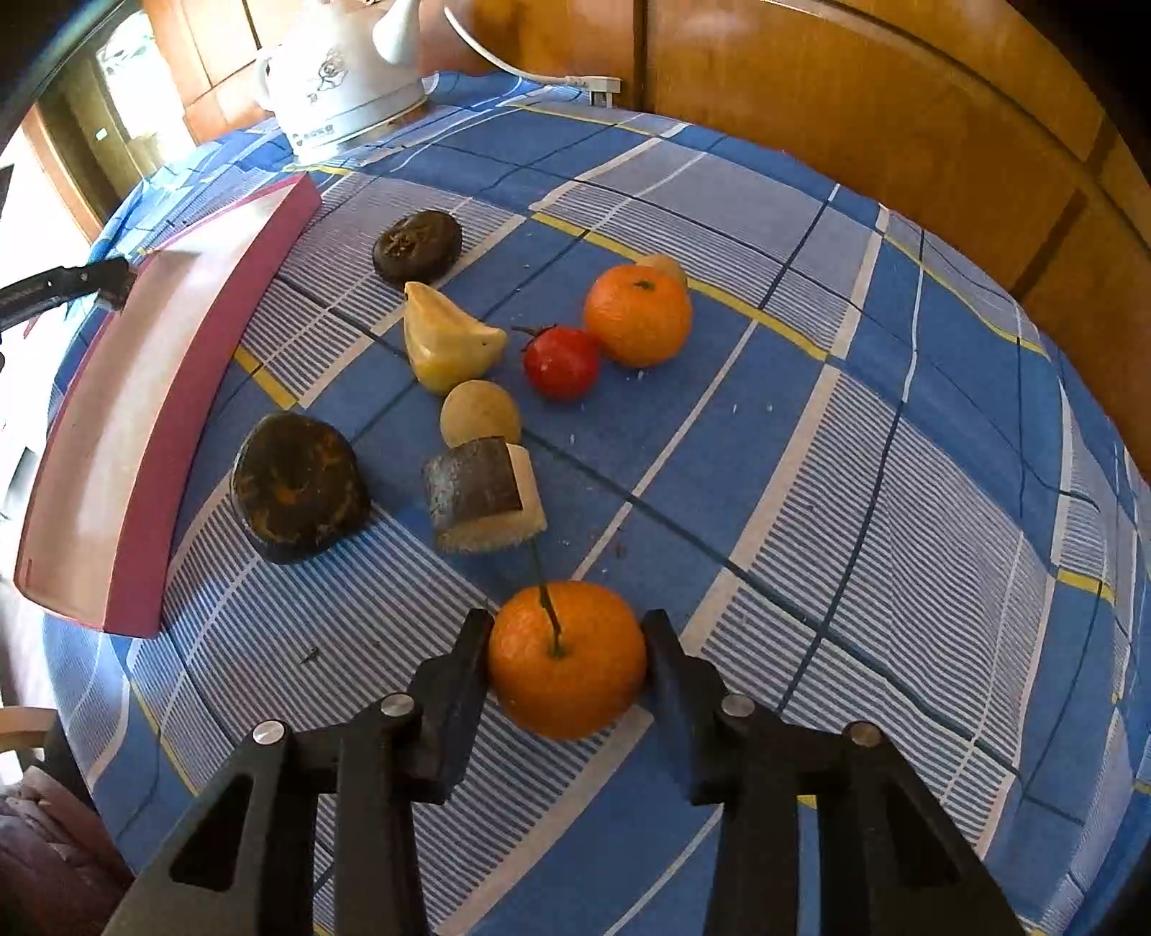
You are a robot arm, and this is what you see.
(1) Not the length, the width: how wide is the small red fruit at 561,358?
Solution: Best guess: 2.5cm.
(2) Which one is closer to the lens, the orange at 569,693 or the small red fruit at 561,358, in this image?
Solution: The closer one is the orange.
